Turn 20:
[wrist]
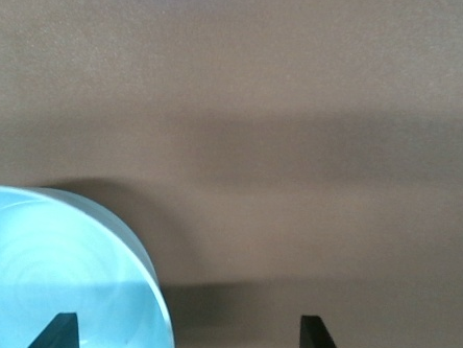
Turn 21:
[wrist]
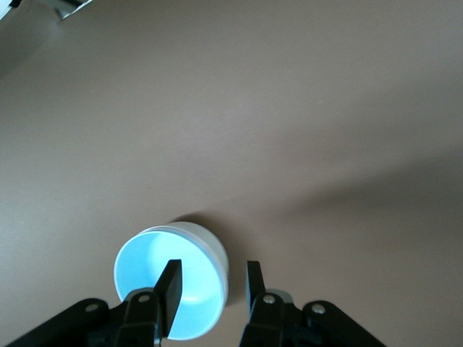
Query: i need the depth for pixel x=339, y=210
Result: 277 mm.
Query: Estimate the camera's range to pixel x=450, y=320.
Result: 267 mm.
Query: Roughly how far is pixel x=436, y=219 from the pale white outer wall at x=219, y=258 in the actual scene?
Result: 207 mm.
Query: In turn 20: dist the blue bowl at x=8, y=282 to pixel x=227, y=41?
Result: 142 mm.
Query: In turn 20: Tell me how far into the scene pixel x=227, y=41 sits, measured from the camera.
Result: 164 mm.
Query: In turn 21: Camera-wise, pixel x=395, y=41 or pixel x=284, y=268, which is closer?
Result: Pixel x=395, y=41.
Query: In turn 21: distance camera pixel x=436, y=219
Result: 255 mm.
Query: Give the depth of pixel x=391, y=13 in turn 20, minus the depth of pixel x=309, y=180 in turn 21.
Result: -114 mm.
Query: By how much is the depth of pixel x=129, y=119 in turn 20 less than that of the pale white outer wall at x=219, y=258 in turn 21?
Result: 115 mm.
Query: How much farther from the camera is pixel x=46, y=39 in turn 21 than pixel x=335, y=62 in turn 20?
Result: 161 mm.
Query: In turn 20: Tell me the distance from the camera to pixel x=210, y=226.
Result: 177 mm.
